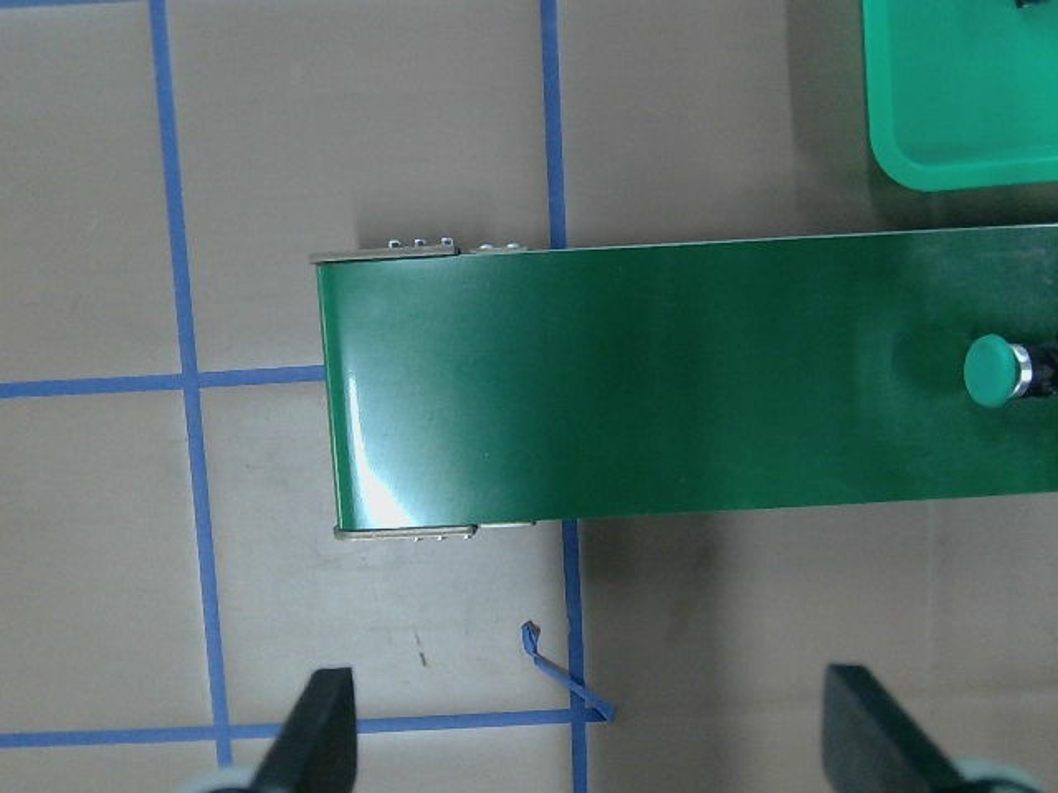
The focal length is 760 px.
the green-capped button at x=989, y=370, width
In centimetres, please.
Maybe 3 cm.
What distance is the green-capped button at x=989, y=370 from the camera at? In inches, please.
It's roughly 16 in from the lens.
